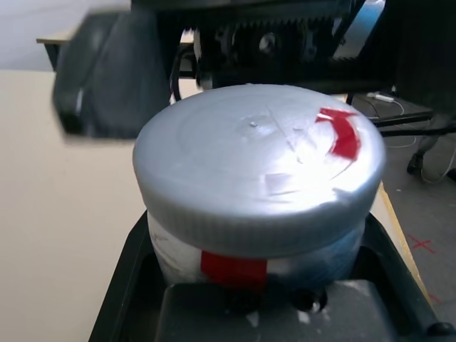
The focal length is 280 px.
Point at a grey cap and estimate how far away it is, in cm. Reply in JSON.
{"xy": [244, 174], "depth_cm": 5.8}
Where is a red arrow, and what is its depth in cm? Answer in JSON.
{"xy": [345, 147], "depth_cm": 6.5}
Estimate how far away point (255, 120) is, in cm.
7.3
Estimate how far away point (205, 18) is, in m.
0.113
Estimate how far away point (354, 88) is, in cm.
12.7
